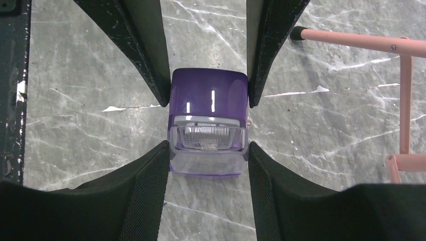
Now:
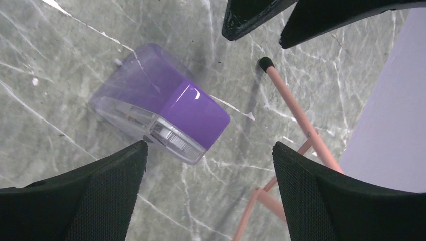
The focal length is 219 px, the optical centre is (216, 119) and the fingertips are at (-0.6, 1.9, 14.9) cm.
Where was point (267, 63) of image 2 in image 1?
[298, 31]
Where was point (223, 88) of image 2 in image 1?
[273, 82]
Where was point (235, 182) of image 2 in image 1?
[359, 167]
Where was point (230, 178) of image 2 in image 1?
[350, 166]
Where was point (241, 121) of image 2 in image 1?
[315, 100]
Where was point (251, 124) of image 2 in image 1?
[329, 96]
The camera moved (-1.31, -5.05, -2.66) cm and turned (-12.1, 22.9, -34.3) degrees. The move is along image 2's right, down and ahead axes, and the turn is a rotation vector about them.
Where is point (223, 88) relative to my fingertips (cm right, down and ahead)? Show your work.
Match in image 1: (273, 82)
Lens distortion: small
Without the rotation = (273, 82) rotated by (12.1, -22.9, 34.3) degrees = (214, 51)
Shift in y = 51 - 88 = -37 px
Pixels from centre = 51 - 119 = -68 px
Depth = (focal length * move down - pixels from centre * move ahead) / shift = (219 * (-5.05) - (-68) * (-2.66)) / (-37) = (-1105.95 - 180.88) / (-37) = -1286.83 / (-37) = 34.8 cm
Right of the camera = (x - centre x) * depth / focal length = (223 - 216) * 34.8 / 219 = 1.1 cm
Down from the camera = (y - centre y) * depth / focal length = (88 - 119) * 34.8 / 219 = -4.9 cm
From the fingertips = (right, down, depth) - fingertips = (1.1, -4.9, 34.8) - (-0.6, 1.9, 14.9) = (1.7, -6.8, 19.9) cm
If I closed now, would that point be between the fingertips? no
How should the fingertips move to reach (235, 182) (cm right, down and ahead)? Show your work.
Match in image 1: (359, 167)
Lens distortion: small
Without the rotation = (359, 167) rotated by (12.1, -22.9, 34.3) degrees = (227, 156)
Shift in y = 156 - 182 = -26 px
Pixels from centre = 156 - 119 = 37 px
Depth = (focal length * move down - pixels from centre * move ahead) / shift = (219 * (-5.05) - 37 * (-2.66)) / (-26) = (-1105.95 - (-98.42)) / (-26) = -1007.53 / (-26) = 38.8 cm
Right of the camera = (x - centre x) * depth / focal length = (235 - 216) * 38.8 / 219 = 3.4 cm
Down from the camera = (y - centre y) * depth / focal length = (182 - 119) * 38.8 / 219 = 11.2 cm
From the fingertips = (right, down, depth) - fingertips = (3.4, 11.2, 38.8) - (-0.6, 1.9, 14.9) = (4.0, 9.3, 23.9) cm
If I closed now, would that point be between the fingertips? no
